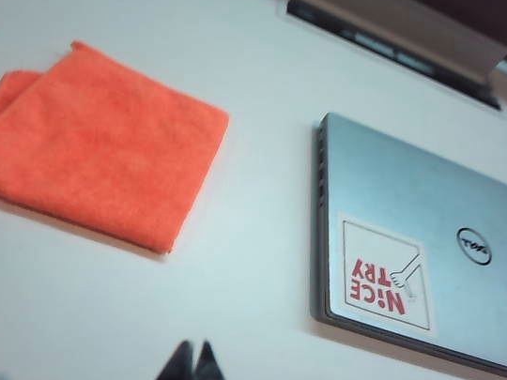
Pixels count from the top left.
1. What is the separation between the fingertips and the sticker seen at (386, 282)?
approx 28.5 cm
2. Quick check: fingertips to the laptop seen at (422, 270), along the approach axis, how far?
About 22.5 cm, forward only.
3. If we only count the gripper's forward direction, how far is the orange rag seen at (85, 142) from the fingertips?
That'd be 23.2 cm.
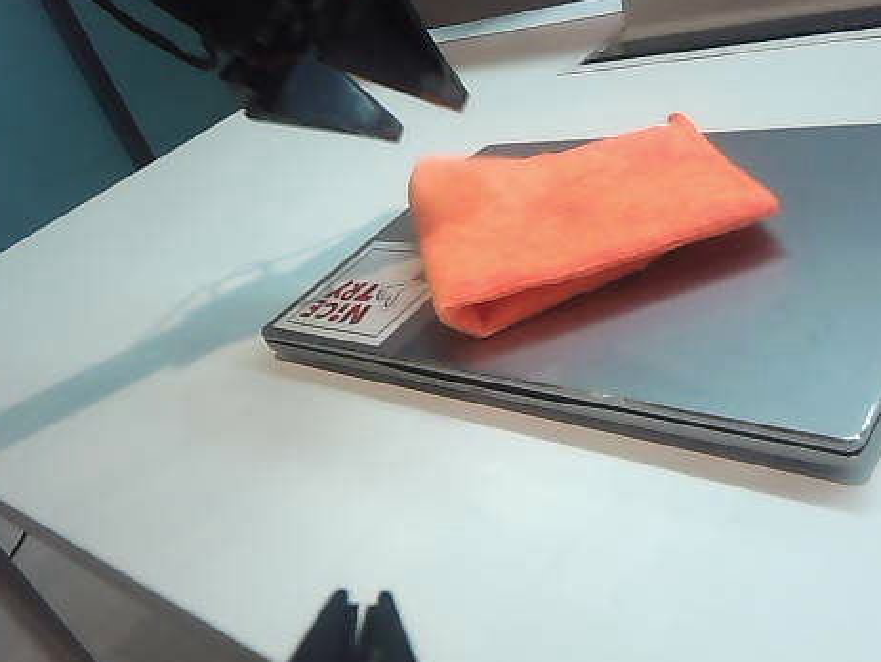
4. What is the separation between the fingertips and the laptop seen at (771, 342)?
approx 26.7 cm
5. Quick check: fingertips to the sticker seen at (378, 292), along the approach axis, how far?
About 34.3 cm, forward only.
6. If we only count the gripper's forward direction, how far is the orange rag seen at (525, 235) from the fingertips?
That'd be 31.5 cm.
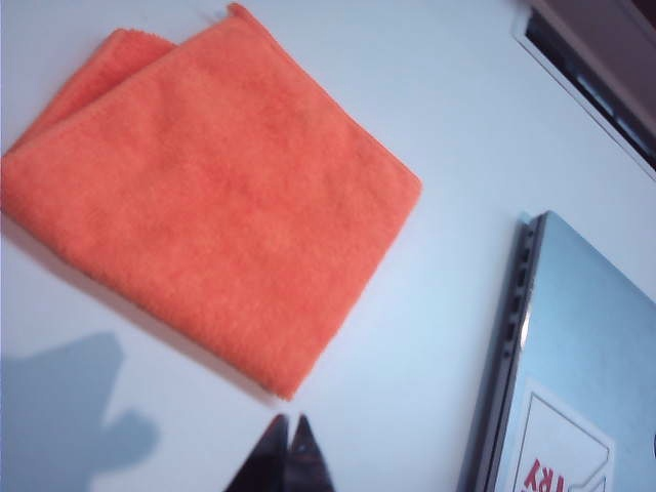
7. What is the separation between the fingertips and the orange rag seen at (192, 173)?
approx 15.4 cm
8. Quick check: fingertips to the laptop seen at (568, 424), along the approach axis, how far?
About 13.7 cm, forward only.
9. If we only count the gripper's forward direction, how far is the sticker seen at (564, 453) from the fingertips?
That'd be 12.2 cm.
